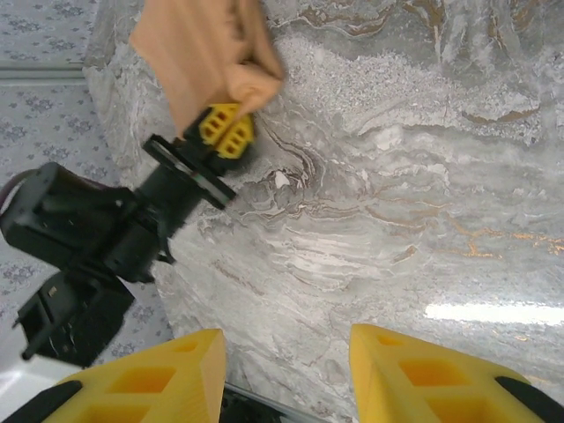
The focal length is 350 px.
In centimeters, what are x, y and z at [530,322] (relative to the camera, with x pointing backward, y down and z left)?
(-21.7, 7.1, -15.7)

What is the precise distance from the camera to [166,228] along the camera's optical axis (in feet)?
1.06

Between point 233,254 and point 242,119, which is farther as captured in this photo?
point 233,254

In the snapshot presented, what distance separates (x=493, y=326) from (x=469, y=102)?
0.15 metres

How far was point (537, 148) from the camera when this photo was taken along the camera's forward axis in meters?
0.19

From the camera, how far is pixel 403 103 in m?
0.24

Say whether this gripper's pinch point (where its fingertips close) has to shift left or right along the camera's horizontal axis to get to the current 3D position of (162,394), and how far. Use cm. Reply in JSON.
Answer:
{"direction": "left", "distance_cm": 2.2}

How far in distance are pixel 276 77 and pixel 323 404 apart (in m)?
0.37

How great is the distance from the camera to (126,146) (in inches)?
26.75

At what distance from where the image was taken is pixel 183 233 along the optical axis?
0.58 meters

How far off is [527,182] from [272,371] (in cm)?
40.2

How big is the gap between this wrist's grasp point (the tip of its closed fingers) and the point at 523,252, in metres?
0.19

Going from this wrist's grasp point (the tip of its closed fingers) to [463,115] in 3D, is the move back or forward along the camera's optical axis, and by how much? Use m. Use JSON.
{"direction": "forward", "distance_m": 0.121}

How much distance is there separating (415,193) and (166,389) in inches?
9.02

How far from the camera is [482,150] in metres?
0.21

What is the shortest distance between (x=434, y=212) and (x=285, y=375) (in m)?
0.32

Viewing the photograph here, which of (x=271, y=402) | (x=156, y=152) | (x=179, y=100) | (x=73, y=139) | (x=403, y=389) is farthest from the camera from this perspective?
(x=73, y=139)

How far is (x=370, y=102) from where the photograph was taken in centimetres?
26.0

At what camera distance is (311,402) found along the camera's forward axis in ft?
1.41

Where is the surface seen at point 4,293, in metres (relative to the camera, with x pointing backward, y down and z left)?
(-0.659, 0.157, 0.538)

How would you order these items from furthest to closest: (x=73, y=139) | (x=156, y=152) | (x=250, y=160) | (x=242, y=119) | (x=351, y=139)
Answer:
(x=73, y=139) > (x=250, y=160) > (x=242, y=119) > (x=156, y=152) > (x=351, y=139)

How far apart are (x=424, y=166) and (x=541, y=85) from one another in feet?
0.26

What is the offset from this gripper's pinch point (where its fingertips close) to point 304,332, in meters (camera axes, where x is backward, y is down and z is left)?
(-0.307, 0.105, -0.024)

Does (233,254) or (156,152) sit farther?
(233,254)

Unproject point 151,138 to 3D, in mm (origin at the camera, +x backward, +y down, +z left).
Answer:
(-306, -65, 118)

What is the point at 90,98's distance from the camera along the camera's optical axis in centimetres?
81.8

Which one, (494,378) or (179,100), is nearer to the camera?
(494,378)
